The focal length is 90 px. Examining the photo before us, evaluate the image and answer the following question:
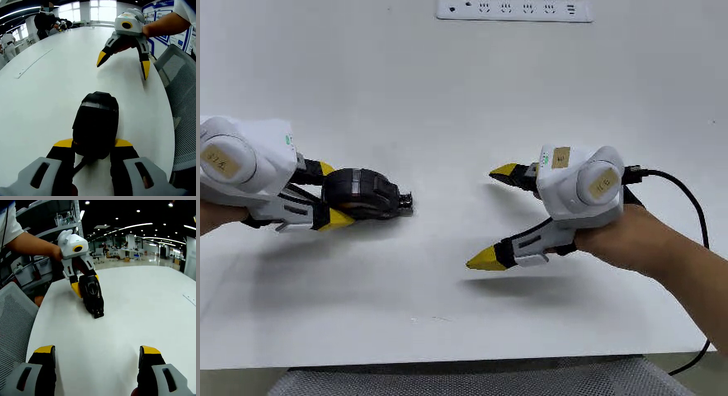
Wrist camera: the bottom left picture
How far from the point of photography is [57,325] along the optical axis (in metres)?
0.200

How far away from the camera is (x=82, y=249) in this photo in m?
0.218

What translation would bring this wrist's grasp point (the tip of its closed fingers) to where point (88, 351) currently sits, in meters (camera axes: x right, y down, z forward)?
(-0.020, 0.028, 0.012)

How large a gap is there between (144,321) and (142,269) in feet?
1.635

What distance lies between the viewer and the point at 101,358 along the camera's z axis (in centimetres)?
12.1

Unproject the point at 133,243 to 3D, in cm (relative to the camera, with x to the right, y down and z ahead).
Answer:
(222.4, -354.4, 443.9)

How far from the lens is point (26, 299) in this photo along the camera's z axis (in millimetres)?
249

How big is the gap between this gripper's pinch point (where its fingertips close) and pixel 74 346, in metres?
0.061

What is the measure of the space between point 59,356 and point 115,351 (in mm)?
105

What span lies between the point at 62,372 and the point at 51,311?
0.203m

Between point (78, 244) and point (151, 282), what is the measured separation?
348mm

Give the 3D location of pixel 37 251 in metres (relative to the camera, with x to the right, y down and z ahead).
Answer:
(-0.233, -0.185, 0.242)

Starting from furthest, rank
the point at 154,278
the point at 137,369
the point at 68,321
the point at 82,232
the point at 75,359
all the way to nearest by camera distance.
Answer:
the point at 82,232 → the point at 154,278 → the point at 68,321 → the point at 75,359 → the point at 137,369

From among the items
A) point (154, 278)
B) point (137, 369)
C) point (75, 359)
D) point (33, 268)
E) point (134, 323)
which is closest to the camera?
point (137, 369)

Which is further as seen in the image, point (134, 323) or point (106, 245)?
point (106, 245)

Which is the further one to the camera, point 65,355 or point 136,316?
point 136,316

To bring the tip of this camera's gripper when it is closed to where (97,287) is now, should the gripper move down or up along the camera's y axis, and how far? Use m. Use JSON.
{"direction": "up", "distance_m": 0.095}

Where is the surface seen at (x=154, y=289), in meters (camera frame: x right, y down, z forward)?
(0.222, -0.036, 0.291)

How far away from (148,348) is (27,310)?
0.362 meters

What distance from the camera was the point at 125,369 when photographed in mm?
96

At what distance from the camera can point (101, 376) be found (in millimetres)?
92

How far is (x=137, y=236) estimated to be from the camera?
4217 mm

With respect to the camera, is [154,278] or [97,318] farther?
[154,278]

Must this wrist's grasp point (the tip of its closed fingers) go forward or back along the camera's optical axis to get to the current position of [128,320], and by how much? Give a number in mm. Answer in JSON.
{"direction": "forward", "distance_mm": 67}

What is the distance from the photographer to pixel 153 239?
3.782m

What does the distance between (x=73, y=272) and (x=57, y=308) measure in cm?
13.1

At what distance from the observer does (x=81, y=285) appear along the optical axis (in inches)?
8.71
